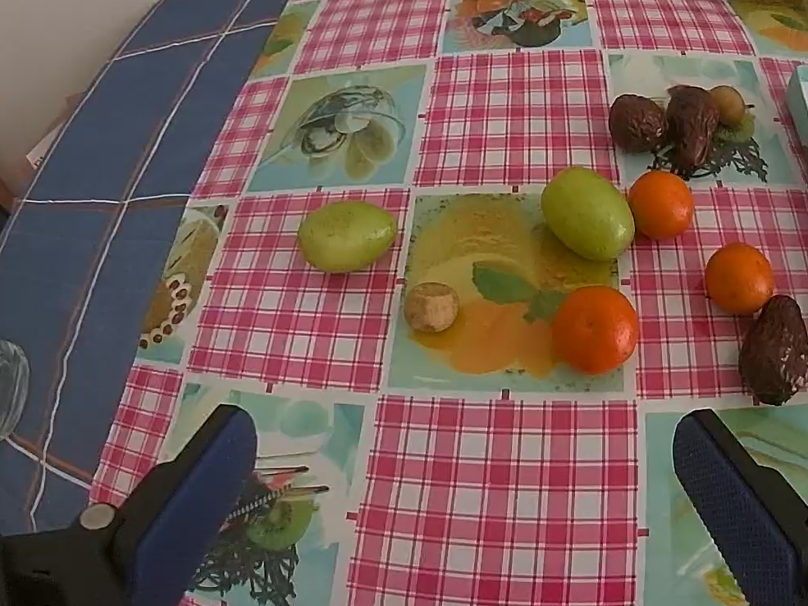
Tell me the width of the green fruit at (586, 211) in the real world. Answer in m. It measures about 0.050 meters.
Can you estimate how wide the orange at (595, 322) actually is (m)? Close to 0.038 meters.
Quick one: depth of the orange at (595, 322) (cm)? Maybe 21.1 centimeters.
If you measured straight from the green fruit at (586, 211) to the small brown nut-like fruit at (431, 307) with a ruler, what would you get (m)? I get 0.087 meters.
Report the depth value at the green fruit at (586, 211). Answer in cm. I'd say 23.8 centimeters.
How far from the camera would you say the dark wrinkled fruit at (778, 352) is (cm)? That's 19.1 centimeters.
